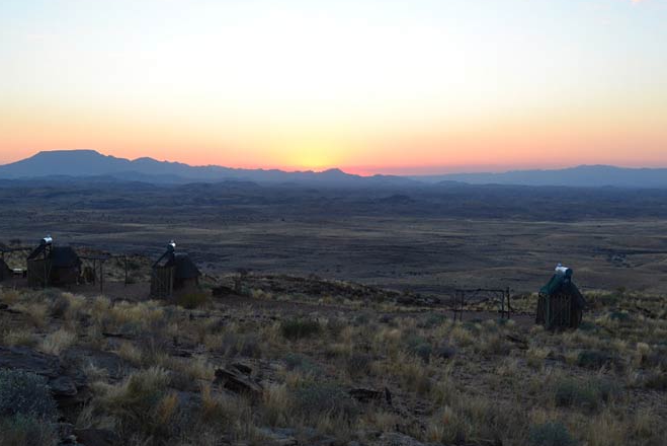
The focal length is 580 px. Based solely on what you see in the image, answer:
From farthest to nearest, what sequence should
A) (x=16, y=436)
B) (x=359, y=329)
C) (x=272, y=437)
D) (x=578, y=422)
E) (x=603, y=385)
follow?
(x=359, y=329) > (x=603, y=385) > (x=578, y=422) > (x=272, y=437) > (x=16, y=436)

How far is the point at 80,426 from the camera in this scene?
626cm

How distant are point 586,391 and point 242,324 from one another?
29.5 ft

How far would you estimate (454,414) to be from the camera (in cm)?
858

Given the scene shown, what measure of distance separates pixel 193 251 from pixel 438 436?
56536mm

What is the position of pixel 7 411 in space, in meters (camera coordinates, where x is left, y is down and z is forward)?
(3.27, 1.88, 5.81)

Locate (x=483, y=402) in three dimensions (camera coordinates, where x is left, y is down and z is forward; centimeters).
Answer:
(-237, 284, 934)

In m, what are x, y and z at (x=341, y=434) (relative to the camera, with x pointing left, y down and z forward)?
(-0.10, 2.63, 7.33)

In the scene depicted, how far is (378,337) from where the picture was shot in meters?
15.3

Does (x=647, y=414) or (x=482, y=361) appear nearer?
(x=647, y=414)

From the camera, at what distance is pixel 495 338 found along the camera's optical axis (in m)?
16.4

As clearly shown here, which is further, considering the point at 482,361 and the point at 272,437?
the point at 482,361

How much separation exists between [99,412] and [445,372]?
733 cm

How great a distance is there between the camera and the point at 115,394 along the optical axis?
705 cm

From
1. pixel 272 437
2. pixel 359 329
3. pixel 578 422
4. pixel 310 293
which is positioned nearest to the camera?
pixel 272 437

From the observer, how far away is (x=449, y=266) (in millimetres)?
58856

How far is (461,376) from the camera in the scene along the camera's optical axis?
12253 mm

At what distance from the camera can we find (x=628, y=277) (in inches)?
2003

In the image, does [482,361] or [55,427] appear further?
[482,361]

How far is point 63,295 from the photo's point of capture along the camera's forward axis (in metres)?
19.0

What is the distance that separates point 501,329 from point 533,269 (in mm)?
38975

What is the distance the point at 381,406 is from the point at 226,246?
59.4m

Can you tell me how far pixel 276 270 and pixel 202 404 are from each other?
4438 centimetres
